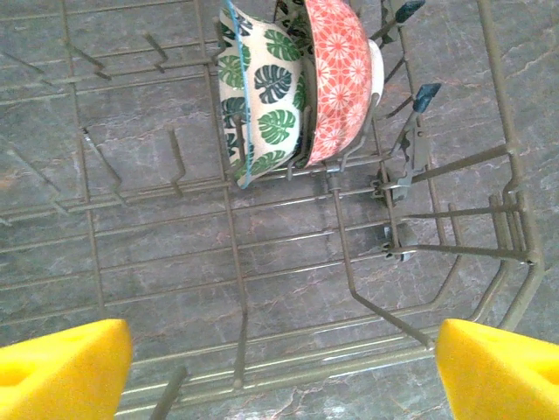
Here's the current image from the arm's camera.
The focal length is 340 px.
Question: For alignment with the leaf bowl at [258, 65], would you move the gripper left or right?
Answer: left

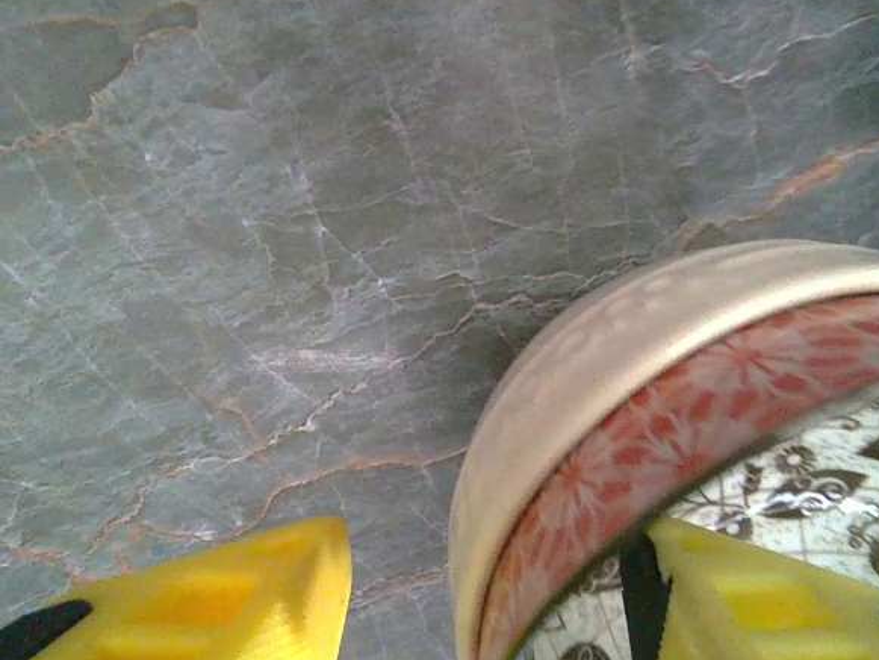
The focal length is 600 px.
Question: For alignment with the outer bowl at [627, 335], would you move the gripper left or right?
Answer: right

